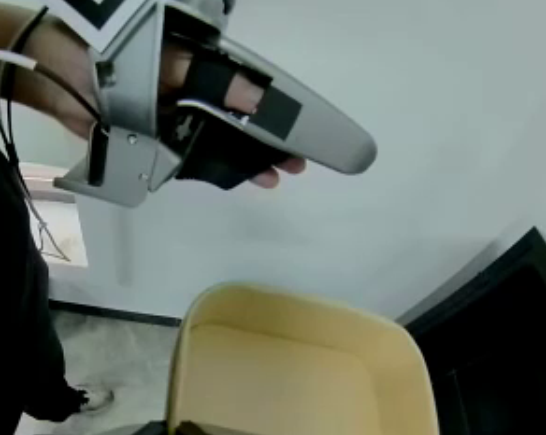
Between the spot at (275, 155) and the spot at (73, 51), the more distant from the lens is the spot at (275, 155).
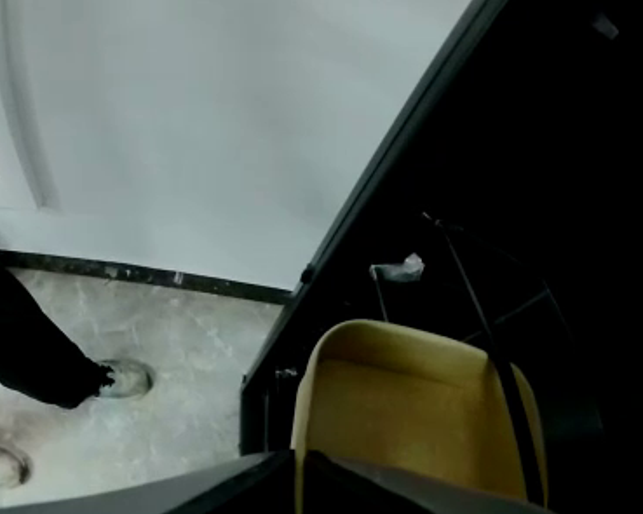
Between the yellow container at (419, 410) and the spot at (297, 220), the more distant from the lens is the spot at (297, 220).
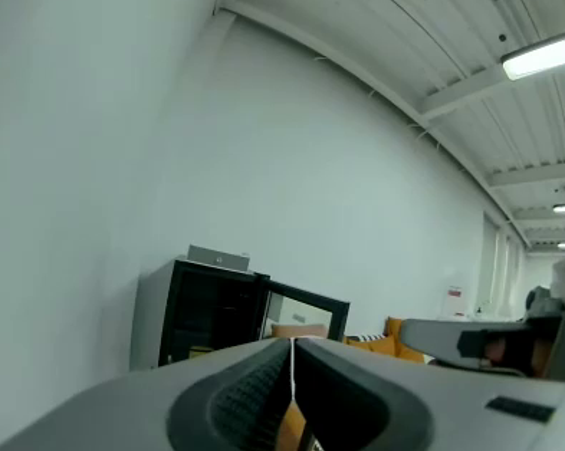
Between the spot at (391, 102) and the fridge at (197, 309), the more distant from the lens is the spot at (391, 102).
